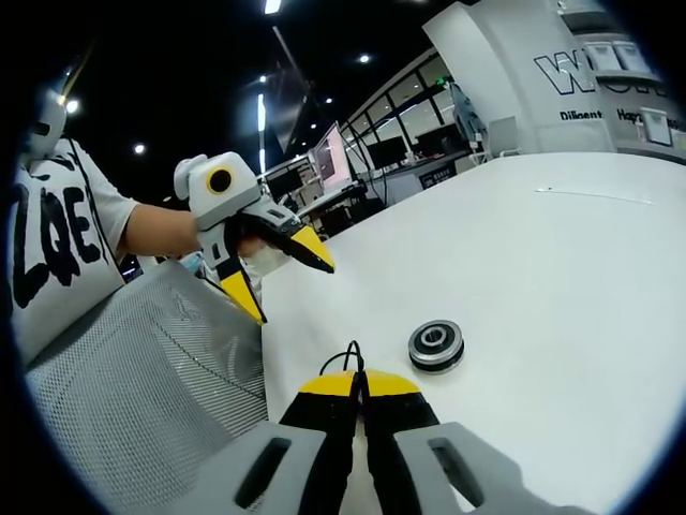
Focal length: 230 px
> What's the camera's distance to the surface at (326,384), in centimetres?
Approximately 8.6 cm.
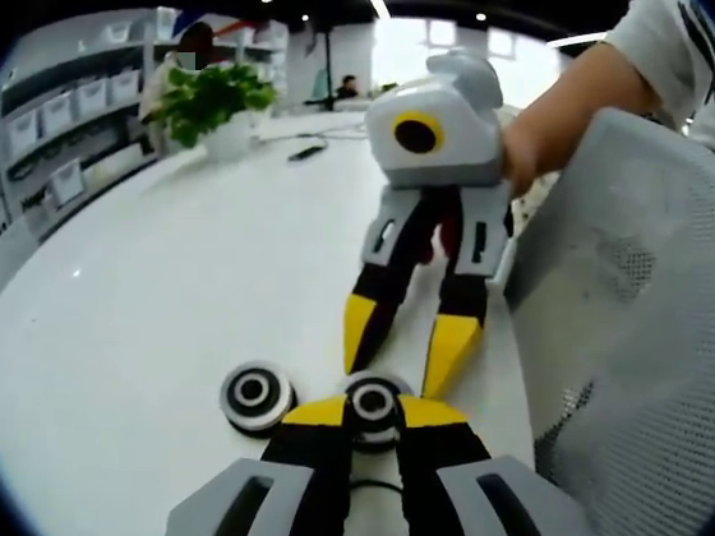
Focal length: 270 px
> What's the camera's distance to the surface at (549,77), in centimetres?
Approximately 279.8 cm.
